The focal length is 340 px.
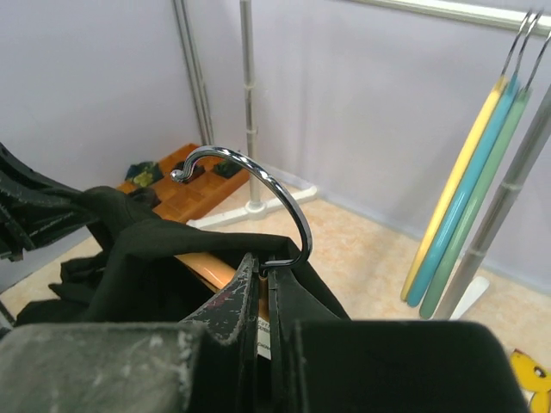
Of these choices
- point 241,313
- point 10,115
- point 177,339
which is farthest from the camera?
point 10,115

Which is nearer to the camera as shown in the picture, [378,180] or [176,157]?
[378,180]

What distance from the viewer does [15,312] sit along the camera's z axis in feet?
2.368

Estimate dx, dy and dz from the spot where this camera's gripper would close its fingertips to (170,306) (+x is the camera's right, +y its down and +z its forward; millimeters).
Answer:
(-53, 32, 31)

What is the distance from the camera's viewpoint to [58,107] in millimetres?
767

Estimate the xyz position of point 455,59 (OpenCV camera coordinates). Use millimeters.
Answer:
(326, -271, 603)

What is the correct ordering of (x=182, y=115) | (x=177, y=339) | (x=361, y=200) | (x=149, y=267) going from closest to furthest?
(x=177, y=339) < (x=149, y=267) < (x=361, y=200) < (x=182, y=115)

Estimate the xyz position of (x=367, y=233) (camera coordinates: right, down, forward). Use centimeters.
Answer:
(23.2, 6.1, 85.2)

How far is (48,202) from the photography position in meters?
0.332

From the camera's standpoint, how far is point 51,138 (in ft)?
2.565

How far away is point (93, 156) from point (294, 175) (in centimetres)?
56.0

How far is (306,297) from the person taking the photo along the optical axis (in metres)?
0.091

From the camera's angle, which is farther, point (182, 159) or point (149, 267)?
point (182, 159)

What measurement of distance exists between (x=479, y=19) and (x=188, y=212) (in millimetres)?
722

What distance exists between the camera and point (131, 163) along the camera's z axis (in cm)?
98.6

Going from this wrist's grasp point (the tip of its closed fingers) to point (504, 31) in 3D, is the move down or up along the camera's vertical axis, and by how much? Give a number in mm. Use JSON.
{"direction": "up", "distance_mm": 191}

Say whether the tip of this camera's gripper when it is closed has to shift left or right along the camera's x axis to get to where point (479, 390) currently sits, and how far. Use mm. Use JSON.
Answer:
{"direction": "right", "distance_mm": 22}

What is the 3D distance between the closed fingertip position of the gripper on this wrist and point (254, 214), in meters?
0.749

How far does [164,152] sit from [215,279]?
39.34 inches

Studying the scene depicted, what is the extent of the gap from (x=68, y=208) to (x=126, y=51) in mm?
649

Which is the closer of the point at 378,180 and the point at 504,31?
the point at 504,31

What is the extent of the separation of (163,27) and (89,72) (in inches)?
9.28

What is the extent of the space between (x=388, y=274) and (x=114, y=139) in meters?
0.784

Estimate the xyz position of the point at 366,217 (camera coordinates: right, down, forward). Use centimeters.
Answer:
(24.2, 2.1, 89.9)

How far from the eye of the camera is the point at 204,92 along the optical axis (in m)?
1.064

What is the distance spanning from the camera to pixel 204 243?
15.2 cm

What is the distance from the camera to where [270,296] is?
0.094m
